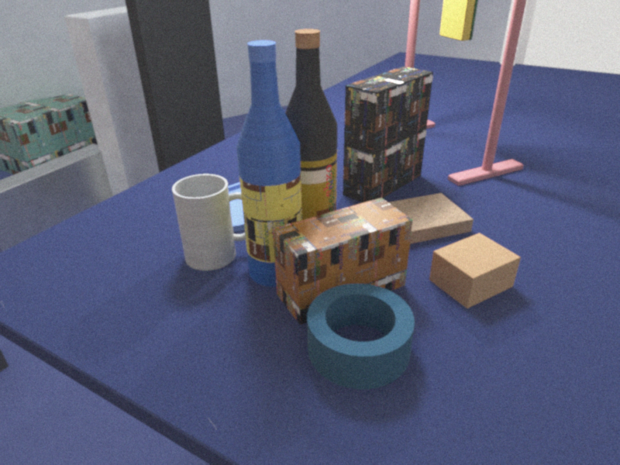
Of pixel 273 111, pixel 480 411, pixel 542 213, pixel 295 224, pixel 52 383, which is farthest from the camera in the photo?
pixel 52 383

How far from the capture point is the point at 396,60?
174.5cm

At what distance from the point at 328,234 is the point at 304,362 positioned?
0.15 m

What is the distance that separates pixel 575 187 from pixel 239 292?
2.121 feet

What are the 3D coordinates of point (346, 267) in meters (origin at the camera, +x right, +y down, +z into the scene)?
(0.043, 0.042, 0.565)

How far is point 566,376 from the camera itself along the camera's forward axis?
1.651 feet

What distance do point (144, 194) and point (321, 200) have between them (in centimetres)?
38.7

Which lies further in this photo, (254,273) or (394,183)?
(394,183)

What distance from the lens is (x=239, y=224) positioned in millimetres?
755

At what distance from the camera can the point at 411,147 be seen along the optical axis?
33.58 inches

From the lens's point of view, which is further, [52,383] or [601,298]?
[52,383]

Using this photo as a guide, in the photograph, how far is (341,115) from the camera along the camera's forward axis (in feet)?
4.05

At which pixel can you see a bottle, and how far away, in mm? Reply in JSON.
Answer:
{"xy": [266, 165], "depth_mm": 544}

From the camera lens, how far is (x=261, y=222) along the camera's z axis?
1.922ft

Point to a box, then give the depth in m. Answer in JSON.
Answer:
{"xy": [473, 269], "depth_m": 0.585}

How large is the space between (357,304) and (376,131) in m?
0.32

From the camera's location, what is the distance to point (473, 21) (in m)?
0.88

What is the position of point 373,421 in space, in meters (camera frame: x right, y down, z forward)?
(0.062, 0.183, 0.460)

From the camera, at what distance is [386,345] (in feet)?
1.57
